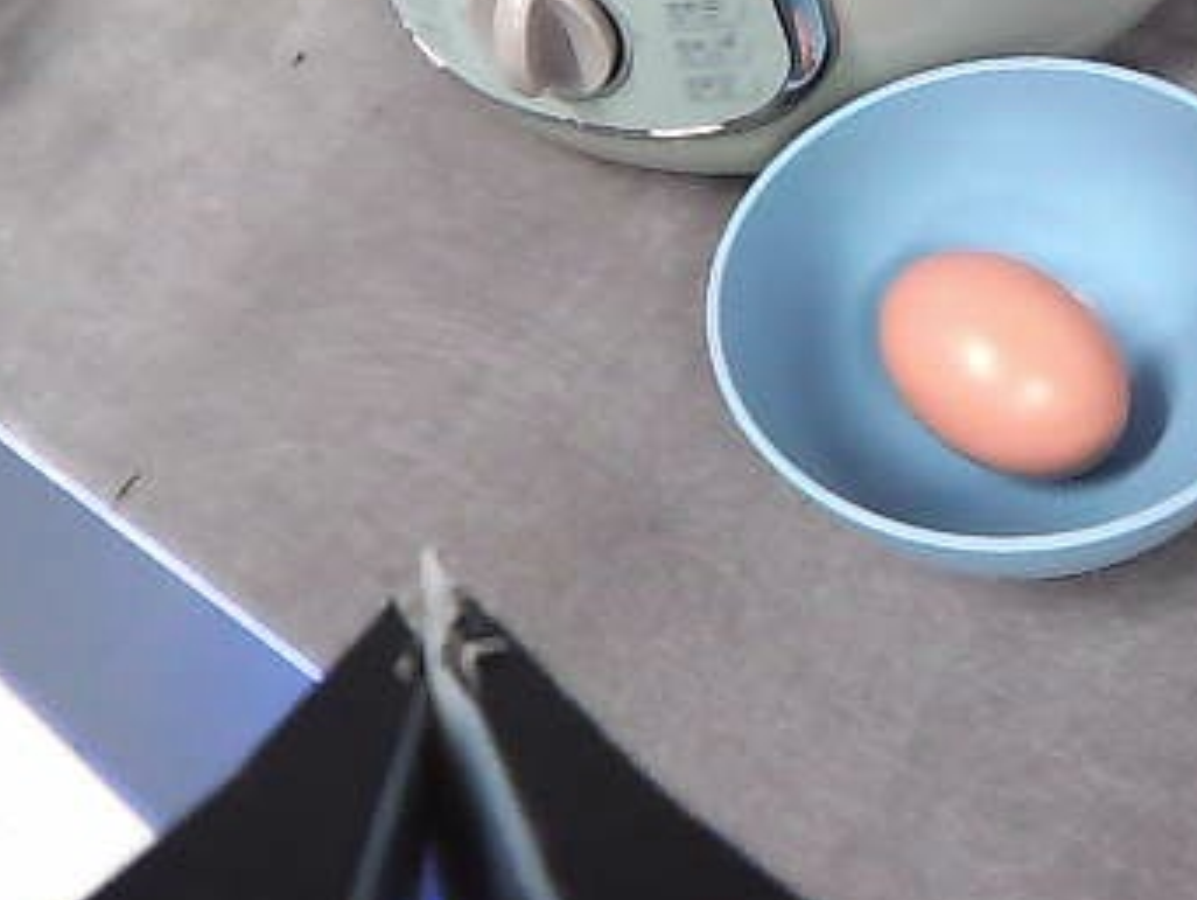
### What does the egg measure across?
[A] 0.120 m [B] 0.042 m [C] 0.024 m [D] 0.071 m
B

### What is the longest dimension of the egg?
[A] 0.030 m [B] 0.059 m [C] 0.114 m [D] 0.015 m
B

### Guess how far the egg is from the lens.
[A] 0.333 m [B] 0.183 m
A

